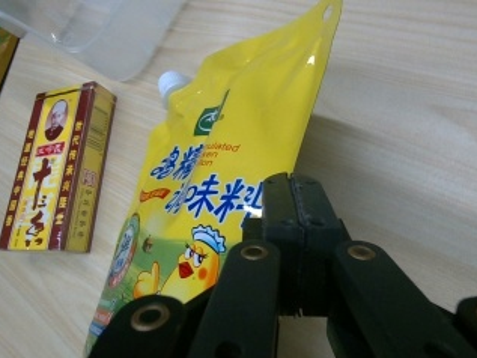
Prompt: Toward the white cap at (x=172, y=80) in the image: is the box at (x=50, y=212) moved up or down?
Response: up

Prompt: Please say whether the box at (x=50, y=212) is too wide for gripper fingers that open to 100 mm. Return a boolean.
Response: false

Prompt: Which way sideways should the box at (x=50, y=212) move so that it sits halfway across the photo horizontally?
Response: right

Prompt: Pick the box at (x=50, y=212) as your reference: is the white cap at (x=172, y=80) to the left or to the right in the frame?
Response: right

